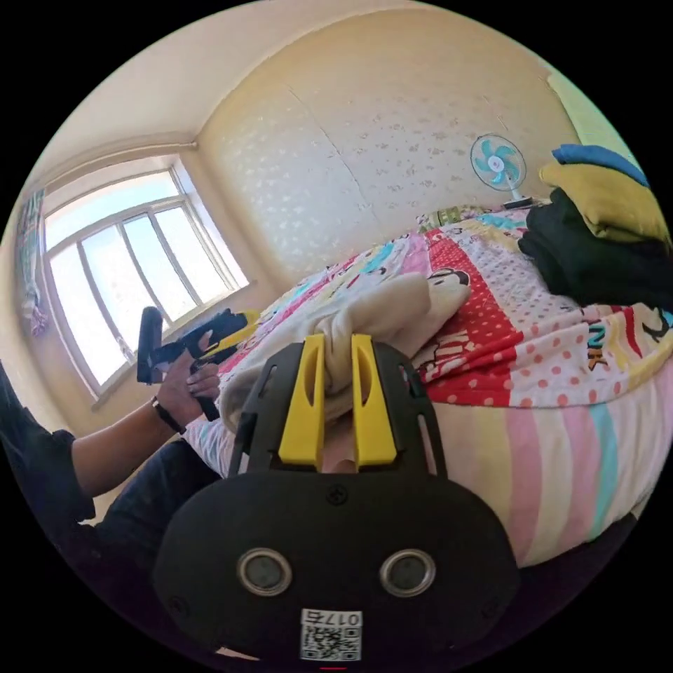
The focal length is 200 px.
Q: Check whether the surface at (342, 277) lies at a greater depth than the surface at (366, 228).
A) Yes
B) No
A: B) No
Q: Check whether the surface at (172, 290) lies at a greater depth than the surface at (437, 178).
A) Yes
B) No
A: A) Yes
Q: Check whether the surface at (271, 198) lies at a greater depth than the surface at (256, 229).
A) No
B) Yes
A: A) No
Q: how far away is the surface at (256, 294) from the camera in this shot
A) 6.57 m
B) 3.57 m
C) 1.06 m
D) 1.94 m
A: D) 1.94 m
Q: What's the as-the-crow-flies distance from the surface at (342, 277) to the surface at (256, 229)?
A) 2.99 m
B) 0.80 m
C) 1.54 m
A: C) 1.54 m
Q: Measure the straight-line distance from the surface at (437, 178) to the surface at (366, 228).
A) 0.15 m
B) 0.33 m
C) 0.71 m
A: C) 0.71 m
